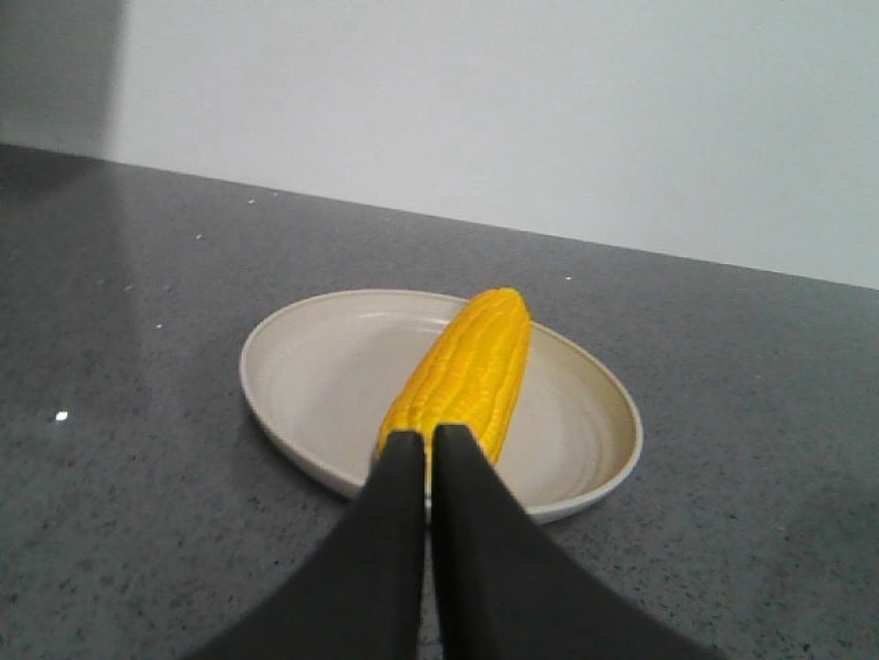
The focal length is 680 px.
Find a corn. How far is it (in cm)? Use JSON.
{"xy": [464, 381], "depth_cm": 29.2}
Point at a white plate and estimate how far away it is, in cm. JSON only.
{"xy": [331, 358], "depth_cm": 36.2}
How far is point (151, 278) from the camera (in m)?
0.428
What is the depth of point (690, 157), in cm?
64.5
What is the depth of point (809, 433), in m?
0.401
